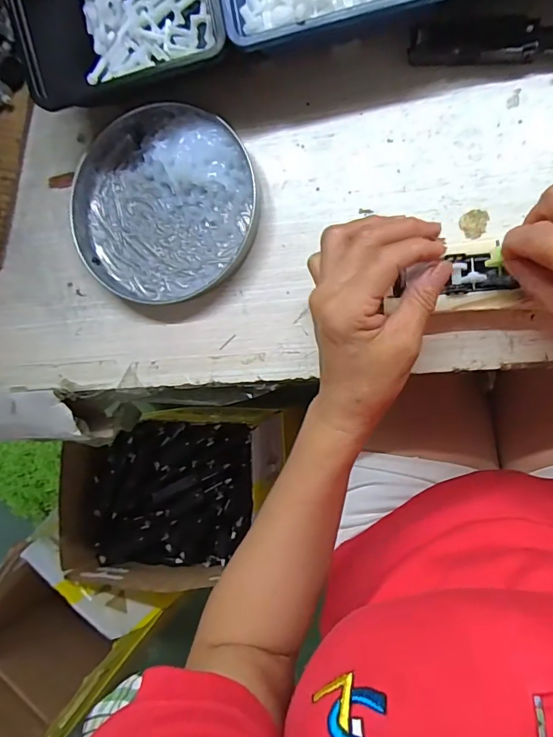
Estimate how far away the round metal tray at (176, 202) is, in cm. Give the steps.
Edge pixels: (164, 101), (164, 305)
Actual span ≈ 15.4 cm
Apparent span = 305 − 101 = 204 px
Focal length ≈ 450 px
Depth = focal length × actual span ÷ apparent span = 450 × 15.4 ÷ 204 = 34.0 cm
